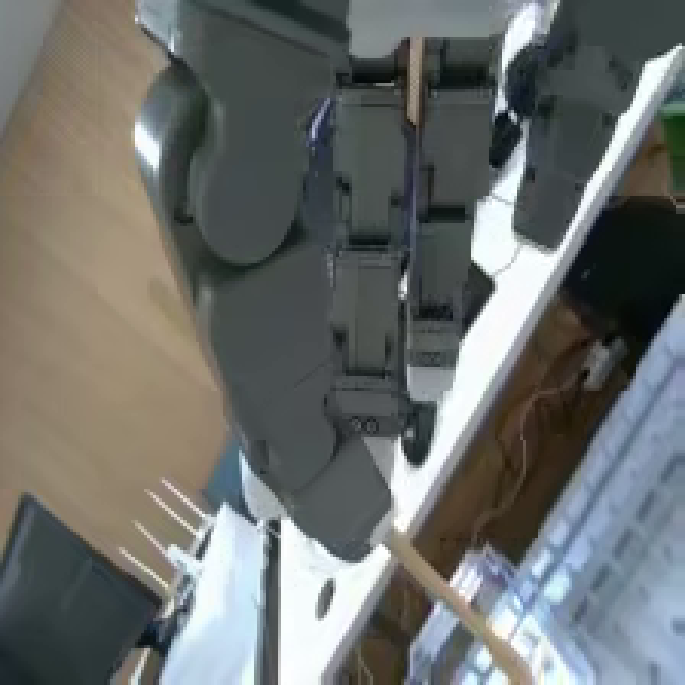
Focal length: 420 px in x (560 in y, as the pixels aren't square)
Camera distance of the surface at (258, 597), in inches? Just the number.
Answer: 42.3
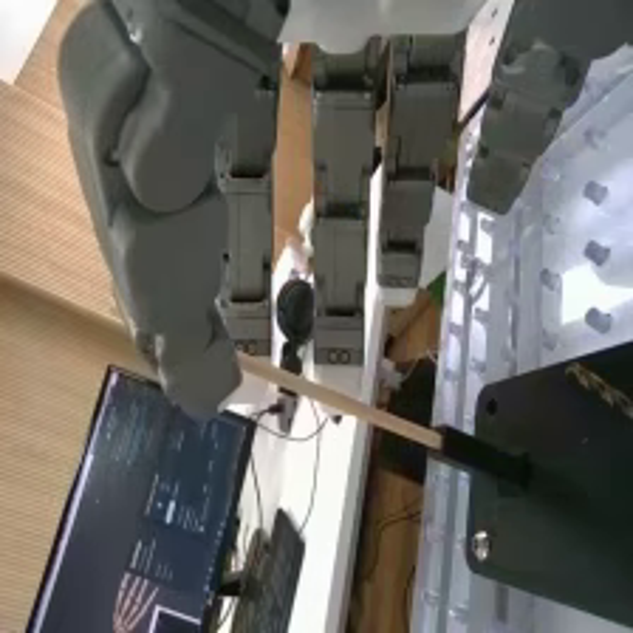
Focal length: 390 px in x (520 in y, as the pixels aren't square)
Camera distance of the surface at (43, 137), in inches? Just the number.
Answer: 92.3
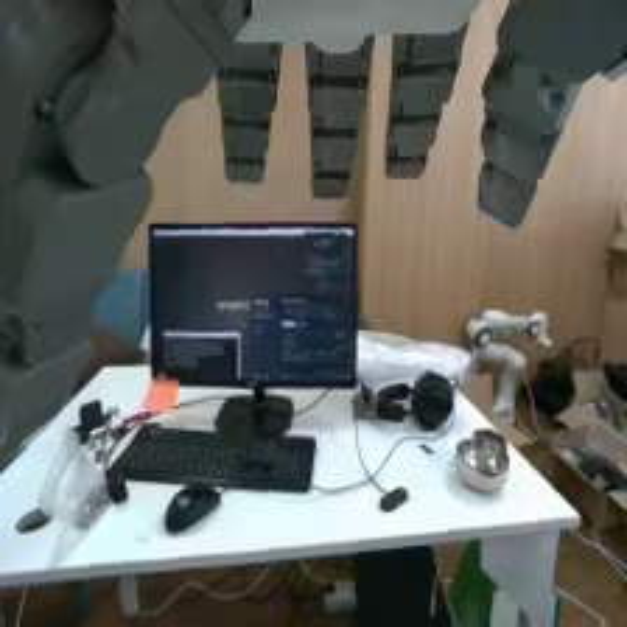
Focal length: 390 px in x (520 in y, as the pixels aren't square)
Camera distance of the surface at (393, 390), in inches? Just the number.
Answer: 43.9
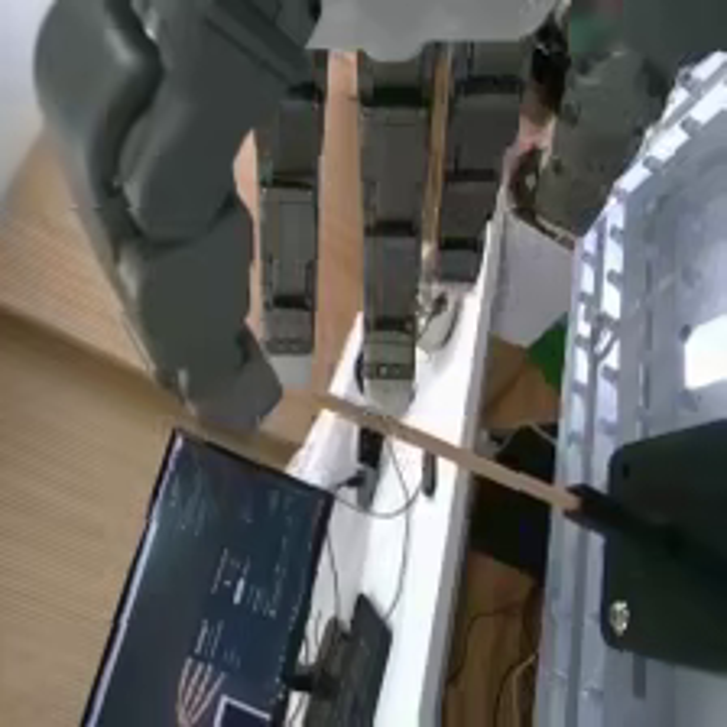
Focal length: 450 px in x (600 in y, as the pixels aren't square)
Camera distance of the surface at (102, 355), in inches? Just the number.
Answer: 91.5
